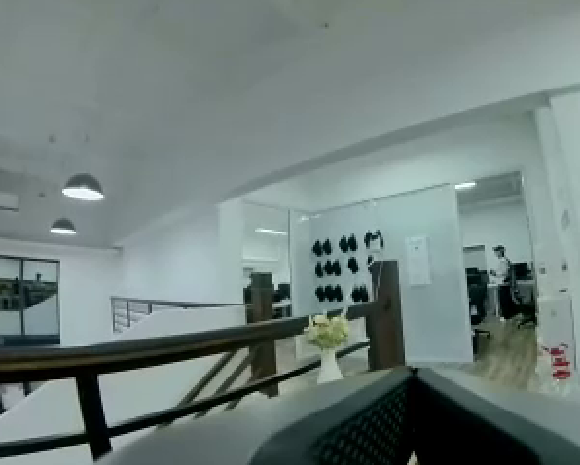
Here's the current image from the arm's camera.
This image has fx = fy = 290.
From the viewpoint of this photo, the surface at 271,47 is 2.95 m away.
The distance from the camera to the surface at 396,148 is 3.92 m.
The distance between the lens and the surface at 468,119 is 1.54 m.
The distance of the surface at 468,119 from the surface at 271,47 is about 2.31 m.
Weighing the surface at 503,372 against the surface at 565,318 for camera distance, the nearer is the surface at 565,318.
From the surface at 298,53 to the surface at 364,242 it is 2.66 m.
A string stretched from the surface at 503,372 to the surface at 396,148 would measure 3.28 m.
